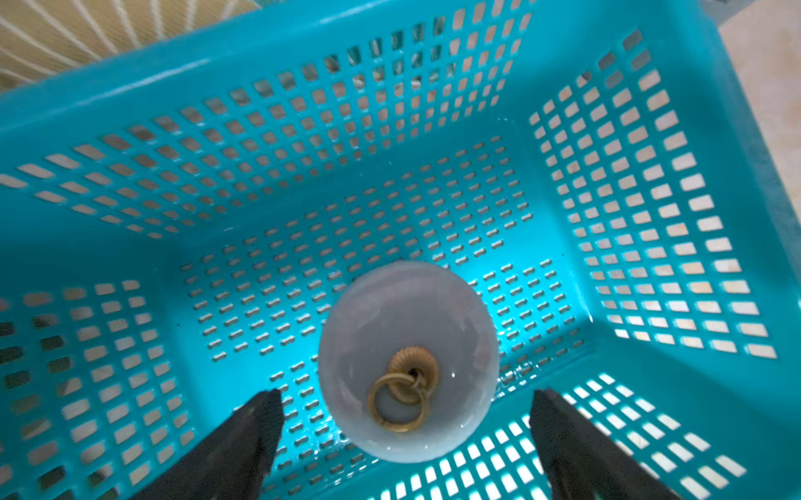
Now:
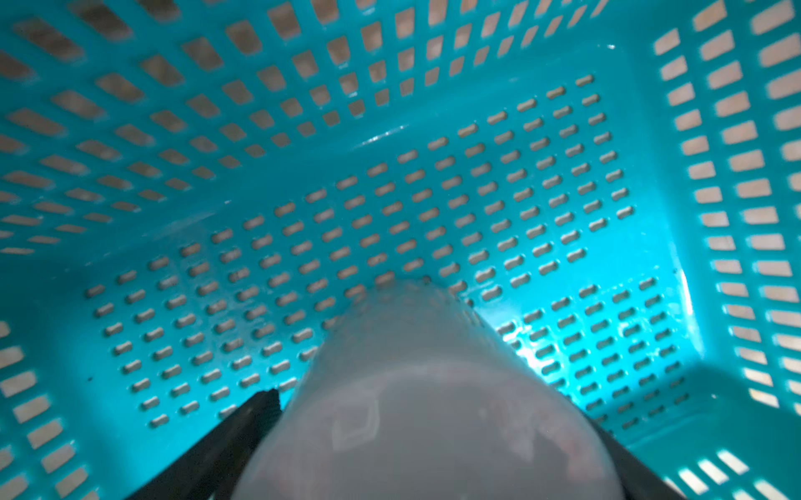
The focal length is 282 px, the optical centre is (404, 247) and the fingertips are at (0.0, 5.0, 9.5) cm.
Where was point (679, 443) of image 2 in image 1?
[576, 372]
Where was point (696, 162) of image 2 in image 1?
[560, 184]
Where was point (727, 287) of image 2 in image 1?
[589, 261]
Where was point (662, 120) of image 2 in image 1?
[540, 160]
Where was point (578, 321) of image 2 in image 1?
[501, 288]
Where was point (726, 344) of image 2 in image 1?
[598, 300]
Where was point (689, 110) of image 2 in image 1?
[551, 154]
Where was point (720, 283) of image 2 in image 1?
[585, 258]
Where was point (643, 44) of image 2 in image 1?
[524, 118]
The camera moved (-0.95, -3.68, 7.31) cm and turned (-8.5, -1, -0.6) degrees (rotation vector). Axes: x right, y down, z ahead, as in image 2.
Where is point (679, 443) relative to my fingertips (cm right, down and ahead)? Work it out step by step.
In image 1: (576, 372)
Lens distortion: small
Corrected for the turn = (576, 372) rotated by (8.5, 1, 0.6) degrees = (572, 327)
Disparity in y = 327 - 443 = -116 px
Pixels from centre = 327 - 247 = 80 px
Depth = (focal length × move down - pixels from centre × move ahead) / disparity = (282 × (-3.68) - 80 × 7.31) / (-116) = (-1037.76 - 584.8) / (-116) = -1622.56 / (-116) = 14.0 cm
Right of the camera ≈ 13.8 cm
Down from the camera ≈ 9.2 cm
From the fingertips = (right, down, depth) - fingertips = (13.8, 9.2, 14.0) - (0.0, 5.0, 9.5) = (13.8, 4.2, 4.5) cm
Between the fingers? no
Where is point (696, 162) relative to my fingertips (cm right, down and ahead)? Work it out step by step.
In image 1: (560, 184)
Lens distortion: small
Corrected for the turn = (560, 184) rotated by (8.5, 1, 0.6) degrees = (575, 139)
Disparity in x = 575 - 696 = -121 px
Pixels from centre = 575 - 404 = 171 px
Depth = (focal length × move right - pixels from centre × move ahead) / disparity = (282 × (-0.95) - 171 × 7.31) / (-121) = (-267.9 - 1250.01) / (-121) = -1517.91 / (-121) = 12.5 cm
Right of the camera ≈ 13.0 cm
Down from the camera ≈ -3.6 cm
From the fingertips = (right, down, depth) - fingertips = (13.0, -3.6, 12.5) - (0.0, 5.0, 9.5) = (13.0, -8.6, 3.0) cm
Between the fingers? no
